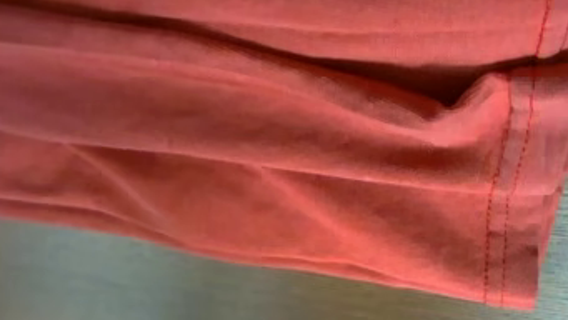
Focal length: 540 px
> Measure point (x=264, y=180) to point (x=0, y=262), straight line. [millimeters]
201 mm
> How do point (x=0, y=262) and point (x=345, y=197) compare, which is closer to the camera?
point (x=345, y=197)
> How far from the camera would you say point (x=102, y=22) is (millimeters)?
180 mm
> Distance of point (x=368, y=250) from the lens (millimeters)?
196 mm
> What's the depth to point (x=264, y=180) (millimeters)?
202 mm
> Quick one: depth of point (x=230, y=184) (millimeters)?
208 mm
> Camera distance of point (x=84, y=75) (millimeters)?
196 mm
